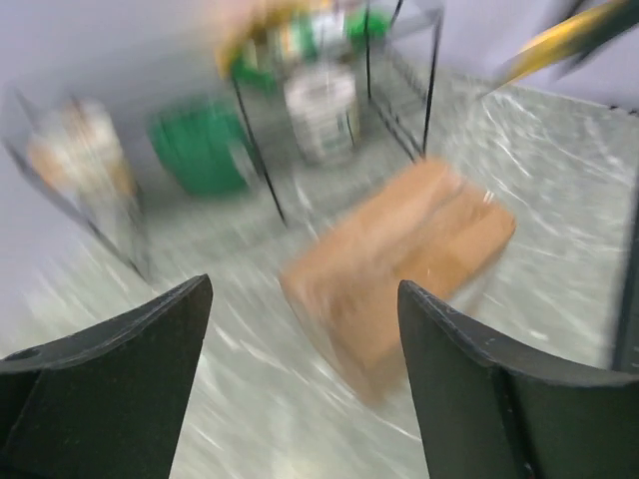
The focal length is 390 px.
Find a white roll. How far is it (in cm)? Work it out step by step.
Pixel: (320, 94)
Edges: (318, 65), (327, 163)
Size in pixels = sqrt((327 - 318)**2 + (163 - 65)**2) = 98 px
Real size ~ 14.4 cm
Distance = focal length * real size / size in pixels = 390 * 14.4 / 98 = 57.3 cm
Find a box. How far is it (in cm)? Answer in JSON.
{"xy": [431, 230], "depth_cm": 30.2}
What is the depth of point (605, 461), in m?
0.047
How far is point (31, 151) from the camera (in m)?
0.432
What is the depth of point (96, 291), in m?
0.555
